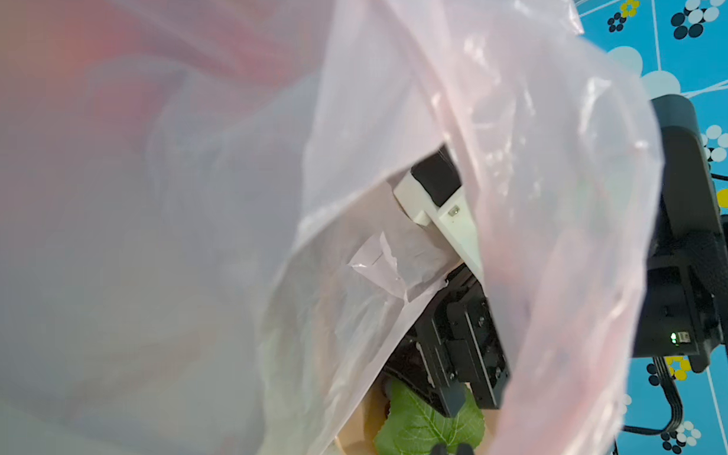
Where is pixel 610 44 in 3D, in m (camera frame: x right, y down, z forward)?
(0.446, -0.312, 0.650)

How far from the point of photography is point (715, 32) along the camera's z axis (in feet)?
1.754

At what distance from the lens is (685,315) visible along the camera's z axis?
0.525 feet

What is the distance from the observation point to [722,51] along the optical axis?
20.73 inches

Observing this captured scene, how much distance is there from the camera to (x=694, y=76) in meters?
0.554

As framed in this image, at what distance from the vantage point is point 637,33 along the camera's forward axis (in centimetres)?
61.7

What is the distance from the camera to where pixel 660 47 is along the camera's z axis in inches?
23.25

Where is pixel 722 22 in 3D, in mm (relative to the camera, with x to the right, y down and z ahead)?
(563, -304, 527)

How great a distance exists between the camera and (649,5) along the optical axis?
0.603 metres

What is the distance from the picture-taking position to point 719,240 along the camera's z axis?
0.140 metres

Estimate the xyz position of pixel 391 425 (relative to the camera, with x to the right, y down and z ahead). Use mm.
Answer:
(21, 124, 263)

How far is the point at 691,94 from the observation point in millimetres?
557
